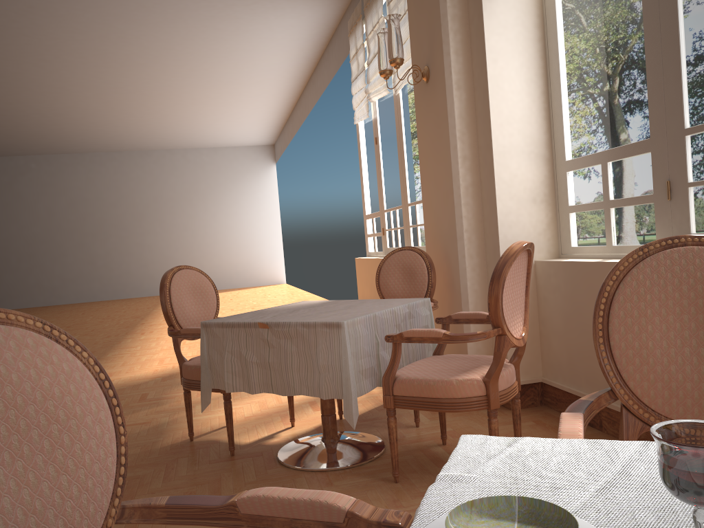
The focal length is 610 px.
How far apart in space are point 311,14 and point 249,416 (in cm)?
604

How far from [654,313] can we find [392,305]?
1.59 meters

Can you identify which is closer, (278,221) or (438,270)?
(438,270)

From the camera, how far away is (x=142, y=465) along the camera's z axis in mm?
2904

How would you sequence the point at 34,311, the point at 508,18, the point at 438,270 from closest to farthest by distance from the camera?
the point at 508,18, the point at 438,270, the point at 34,311

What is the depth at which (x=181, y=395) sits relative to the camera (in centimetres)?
433

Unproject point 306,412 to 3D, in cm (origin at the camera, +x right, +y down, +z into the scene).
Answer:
(-27, 83, 362)

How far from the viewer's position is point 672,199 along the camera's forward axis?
2.49m

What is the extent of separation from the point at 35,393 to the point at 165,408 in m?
3.40

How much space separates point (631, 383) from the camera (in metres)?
1.25

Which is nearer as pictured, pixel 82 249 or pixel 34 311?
pixel 34 311

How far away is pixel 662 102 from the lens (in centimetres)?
250

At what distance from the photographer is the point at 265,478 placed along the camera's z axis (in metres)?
2.62

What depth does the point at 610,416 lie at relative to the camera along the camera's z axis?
9.11 feet

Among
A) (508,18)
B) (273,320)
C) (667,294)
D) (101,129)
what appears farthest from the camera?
(101,129)

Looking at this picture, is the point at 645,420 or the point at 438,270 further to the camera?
the point at 438,270

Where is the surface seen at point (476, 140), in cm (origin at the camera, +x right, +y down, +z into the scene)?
(70, -73, 342)

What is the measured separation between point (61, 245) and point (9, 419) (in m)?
17.2

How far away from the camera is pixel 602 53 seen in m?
2.85

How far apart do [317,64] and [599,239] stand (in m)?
8.04

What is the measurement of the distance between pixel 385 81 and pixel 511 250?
13.5 feet

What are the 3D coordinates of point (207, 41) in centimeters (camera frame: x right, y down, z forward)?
(-205, -326, 863)

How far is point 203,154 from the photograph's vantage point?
1705 cm
